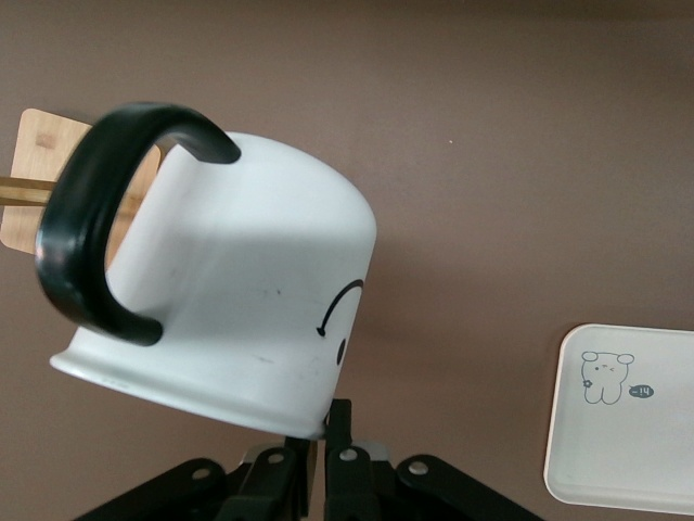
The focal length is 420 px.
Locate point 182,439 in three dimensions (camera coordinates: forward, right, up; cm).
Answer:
(51.2, -20.6, -21.3)

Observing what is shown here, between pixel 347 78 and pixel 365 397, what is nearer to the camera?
pixel 347 78

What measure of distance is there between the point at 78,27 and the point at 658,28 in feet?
2.048

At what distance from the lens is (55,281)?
0.229 feet

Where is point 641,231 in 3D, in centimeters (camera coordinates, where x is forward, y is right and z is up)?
(46.3, 32.4, 3.7)

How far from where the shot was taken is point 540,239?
46.8 cm

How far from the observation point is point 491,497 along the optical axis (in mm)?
98

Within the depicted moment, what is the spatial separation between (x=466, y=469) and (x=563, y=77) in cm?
45.9

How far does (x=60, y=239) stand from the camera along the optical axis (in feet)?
0.225

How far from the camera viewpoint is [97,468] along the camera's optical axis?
0.522 m

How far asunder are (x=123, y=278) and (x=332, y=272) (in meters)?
0.061

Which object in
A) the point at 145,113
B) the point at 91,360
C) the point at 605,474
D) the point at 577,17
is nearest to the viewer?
the point at 145,113

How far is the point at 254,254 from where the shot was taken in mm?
122

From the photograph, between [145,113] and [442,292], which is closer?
[145,113]

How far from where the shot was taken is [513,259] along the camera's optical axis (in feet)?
1.549

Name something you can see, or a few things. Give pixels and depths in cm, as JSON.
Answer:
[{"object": "black handle", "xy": [98, 228], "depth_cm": 7.1}, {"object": "cup", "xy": [239, 304], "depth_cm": 12.0}]

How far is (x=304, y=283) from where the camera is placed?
0.129m

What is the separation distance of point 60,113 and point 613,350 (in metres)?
0.684
